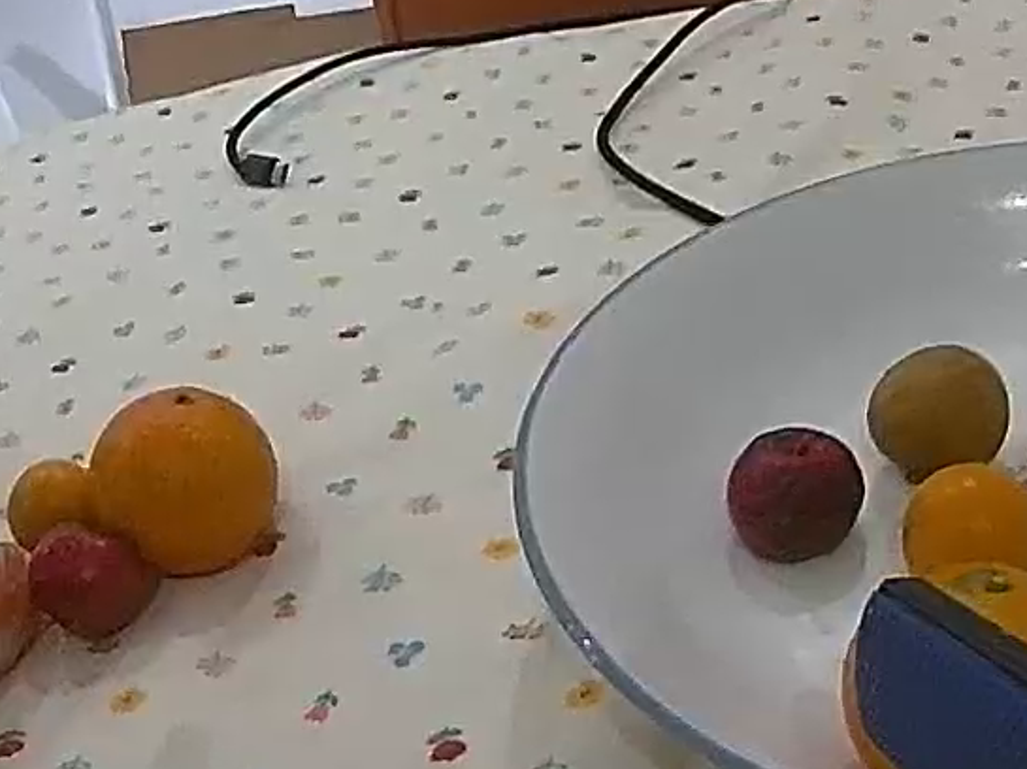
With the camera held level facing north, which way from centre lies the orange at (176, 470), east or west? -> west
Would lifting the small red fruit at (81, 581) straight up in the picture leave it on the left side of the image? -> yes
